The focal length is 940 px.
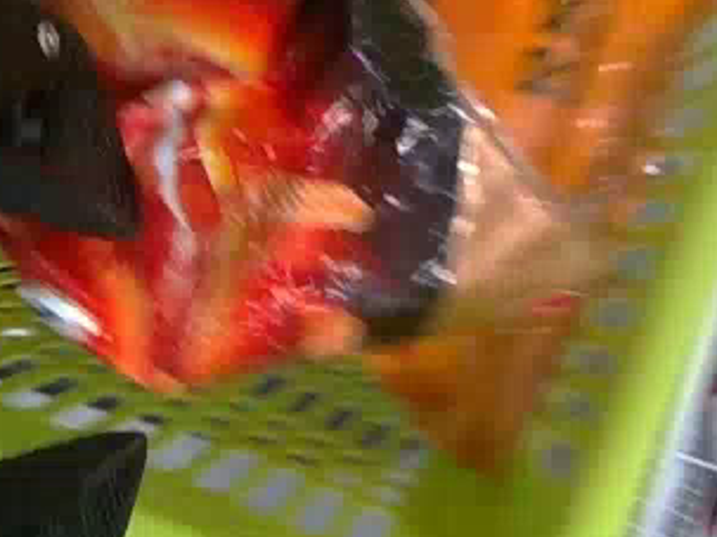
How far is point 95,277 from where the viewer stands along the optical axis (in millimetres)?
204

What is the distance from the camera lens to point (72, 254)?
204 millimetres

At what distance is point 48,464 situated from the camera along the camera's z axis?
155 mm

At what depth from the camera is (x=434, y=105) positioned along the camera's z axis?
19.3 centimetres

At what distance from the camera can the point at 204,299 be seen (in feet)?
0.663

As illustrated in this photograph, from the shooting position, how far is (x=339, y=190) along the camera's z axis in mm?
197

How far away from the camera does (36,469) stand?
15.3 centimetres

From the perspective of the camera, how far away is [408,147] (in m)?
0.195

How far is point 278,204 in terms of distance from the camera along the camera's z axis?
19.7 centimetres
